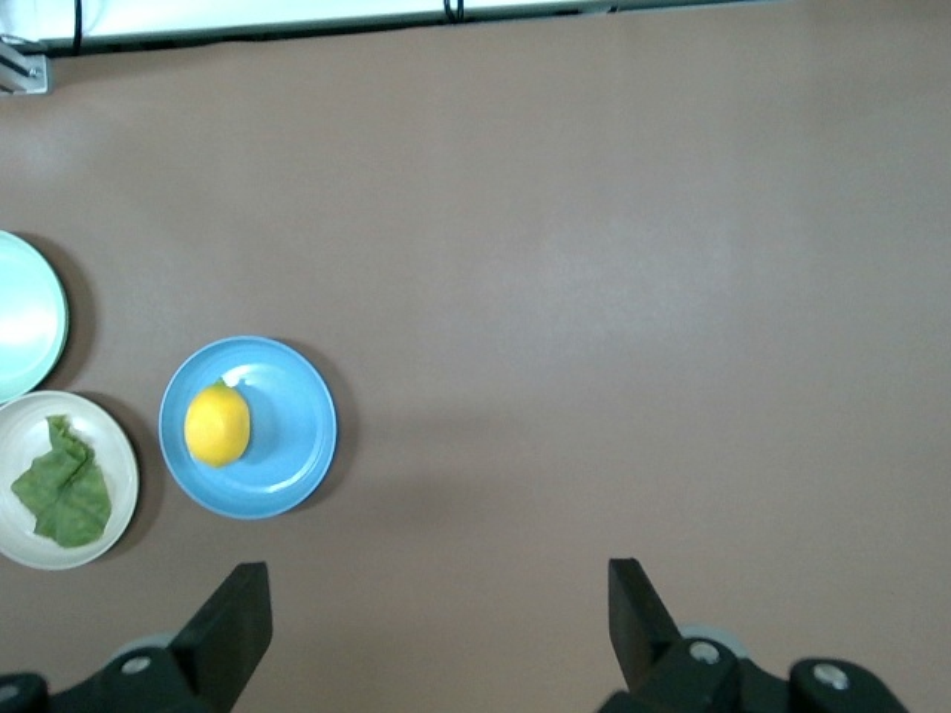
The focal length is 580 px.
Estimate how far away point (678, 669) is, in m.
0.100
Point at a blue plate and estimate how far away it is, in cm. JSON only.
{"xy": [286, 461], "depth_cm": 63.5}
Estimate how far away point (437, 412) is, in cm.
62.9
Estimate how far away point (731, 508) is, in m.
0.609
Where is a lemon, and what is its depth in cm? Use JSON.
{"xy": [219, 416], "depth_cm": 58.1}
